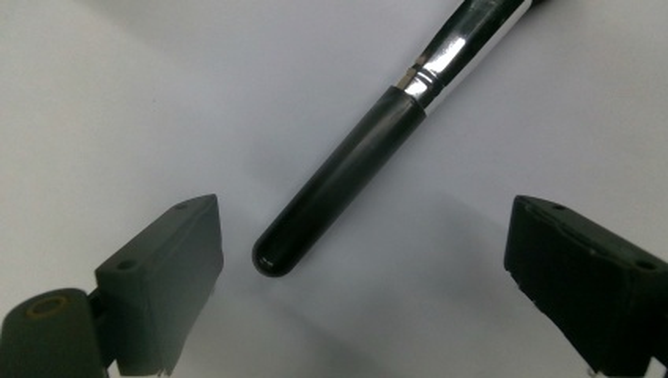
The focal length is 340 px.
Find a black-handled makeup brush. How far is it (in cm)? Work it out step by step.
Position in the image: (482, 19)
Edge pixels: (370, 109), (404, 140)
Size in the image = sqrt((404 - 370)^2 + (140 - 109)^2) = 46 px
True size: about 1.6 cm
Distance = focal length * true size / size in the image = 340 * 1.6 / 46 = 11.8 cm
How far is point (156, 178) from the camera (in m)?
0.137
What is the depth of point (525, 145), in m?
0.126
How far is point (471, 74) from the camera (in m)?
0.127
